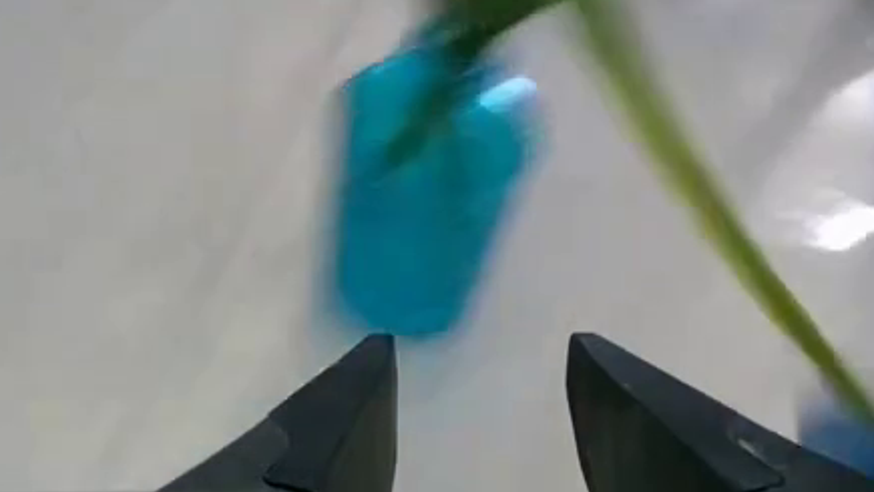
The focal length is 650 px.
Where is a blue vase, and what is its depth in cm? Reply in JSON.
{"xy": [422, 207], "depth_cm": 20.4}
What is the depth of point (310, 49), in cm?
36.7
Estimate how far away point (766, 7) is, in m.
0.523
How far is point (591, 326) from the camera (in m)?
0.280
